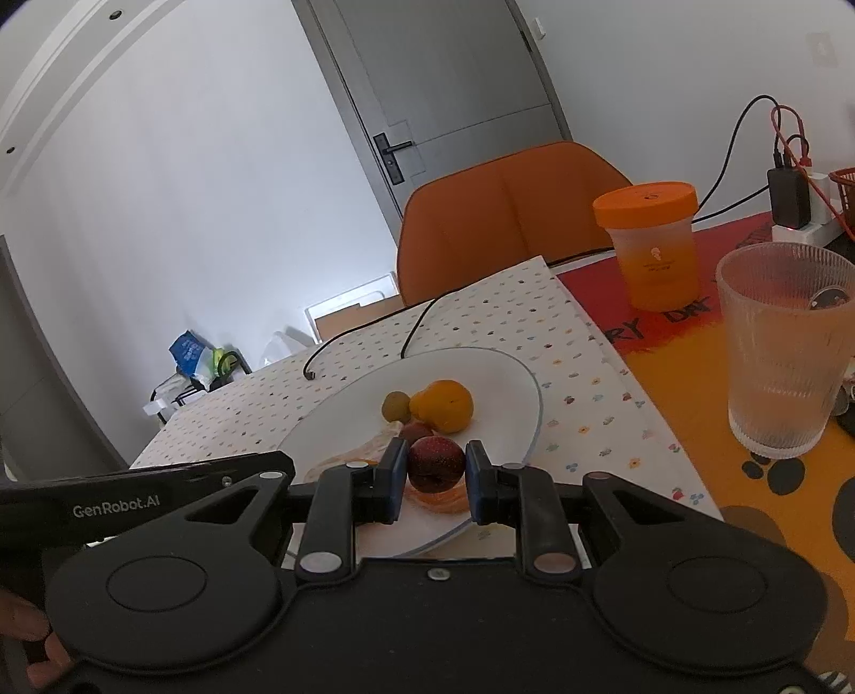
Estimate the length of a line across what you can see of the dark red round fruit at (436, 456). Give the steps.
Real span ≈ 1.9 cm
Edges: (436, 436), (436, 493)
Span in the image = 493 - 436 = 57 px
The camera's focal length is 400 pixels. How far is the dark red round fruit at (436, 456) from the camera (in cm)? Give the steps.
Distance from the camera = focal length × real span / span in the image = 400 × 1.9 / 57 = 13.3 cm
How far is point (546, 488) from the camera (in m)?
0.086
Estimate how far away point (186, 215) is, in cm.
160.0
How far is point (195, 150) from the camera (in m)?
1.459
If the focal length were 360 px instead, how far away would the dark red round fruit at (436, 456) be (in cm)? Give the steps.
Distance from the camera = focal length × real span / span in the image = 360 × 1.9 / 57 = 12.0 cm
